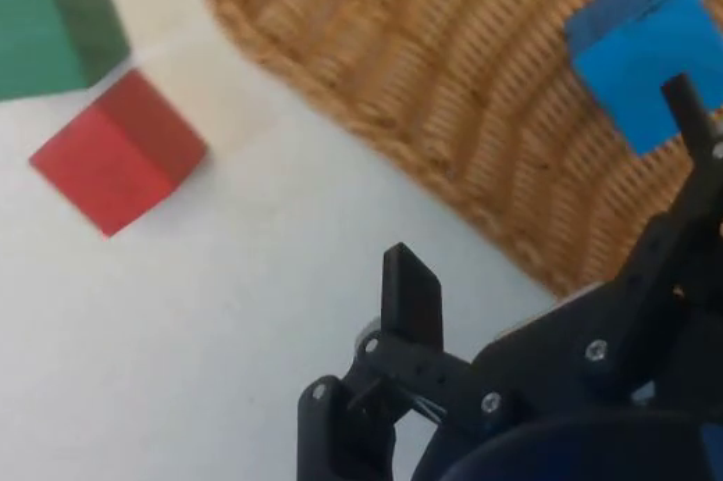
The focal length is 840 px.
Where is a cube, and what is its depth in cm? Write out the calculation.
Position in the image: (128, 150)
Endpoints: (72, 201), (172, 109)
Size in pixels = sqrt((172 - 72)**2 + (201 - 109)**2) = 136 px
True size ~ 6.4 cm
Depth = focal length * true size / size in pixels = 840 * 6.4 / 136 = 39.5 cm
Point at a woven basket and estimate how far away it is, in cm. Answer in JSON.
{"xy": [431, 53], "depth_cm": 37.3}
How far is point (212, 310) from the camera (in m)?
0.483
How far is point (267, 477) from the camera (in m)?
0.559
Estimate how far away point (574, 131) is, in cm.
39.0
